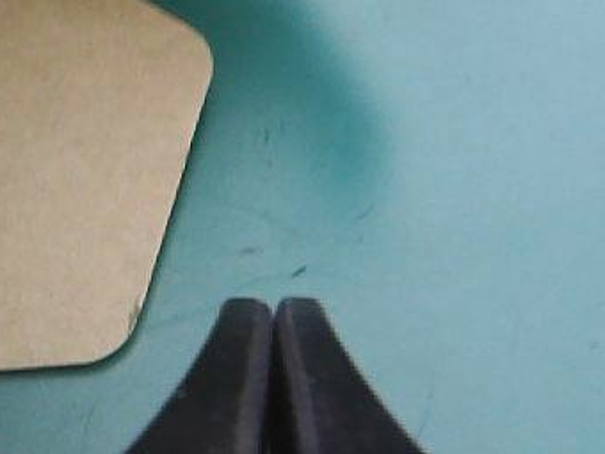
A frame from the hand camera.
The vector from the surface at (13, 48) to the surface at (509, 161) has a length of 0.184 m.
The camera is separated from the surface at (326, 164) by 0.313 m.
In this image, the depth of the surface at (516, 20) is roughly 0.348 m.
In the comparison between the surface at (120, 433) and the surface at (509, 161), the closer to the camera is the surface at (120, 433).
Looking at the surface at (91, 104) and the surface at (257, 408), the camera sits closer to the surface at (257, 408).
